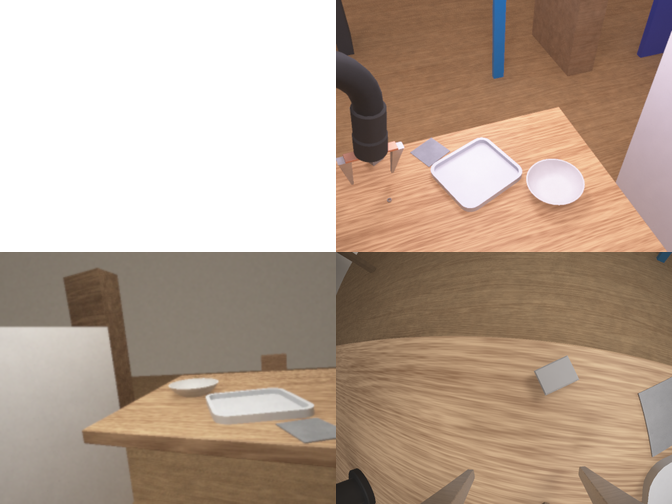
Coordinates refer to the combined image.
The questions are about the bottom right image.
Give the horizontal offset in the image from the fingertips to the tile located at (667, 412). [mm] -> right by 152 mm
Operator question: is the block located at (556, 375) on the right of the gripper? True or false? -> true
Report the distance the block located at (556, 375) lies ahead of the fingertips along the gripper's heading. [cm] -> around 2 cm
